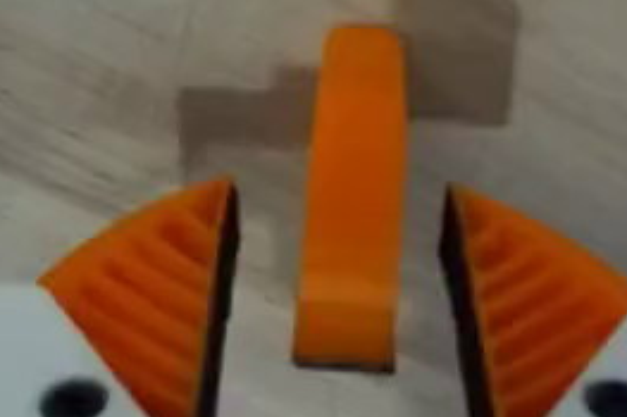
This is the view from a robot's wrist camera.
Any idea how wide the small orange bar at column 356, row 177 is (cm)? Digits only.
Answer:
2.0
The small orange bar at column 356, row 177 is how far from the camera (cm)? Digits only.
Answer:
17.6
